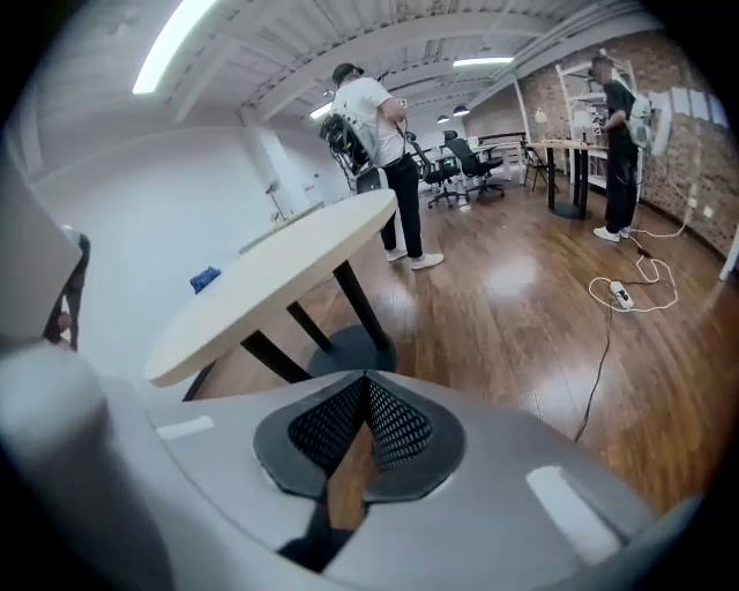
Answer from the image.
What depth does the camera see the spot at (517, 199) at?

173.7 centimetres

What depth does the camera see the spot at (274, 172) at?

226.4 centimetres

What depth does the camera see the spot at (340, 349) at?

100.3 centimetres

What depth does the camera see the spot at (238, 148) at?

178.2 centimetres

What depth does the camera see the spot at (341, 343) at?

103.4 centimetres

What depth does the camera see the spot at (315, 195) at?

346.6 centimetres

